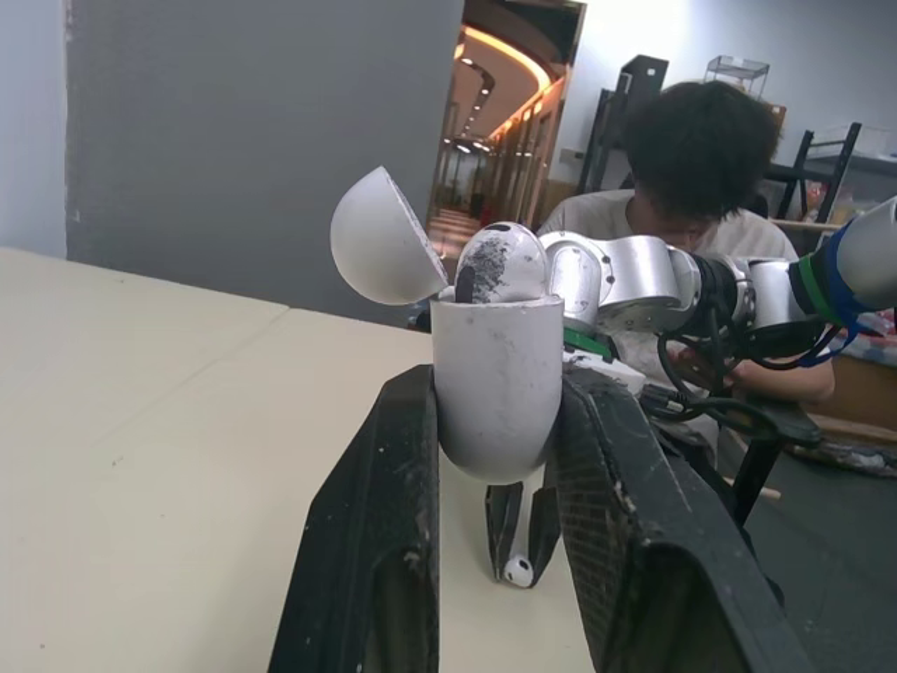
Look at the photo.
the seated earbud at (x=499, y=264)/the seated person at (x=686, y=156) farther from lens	The seated person
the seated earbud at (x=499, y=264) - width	1.4 cm
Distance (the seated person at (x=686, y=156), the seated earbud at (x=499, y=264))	83.2 cm
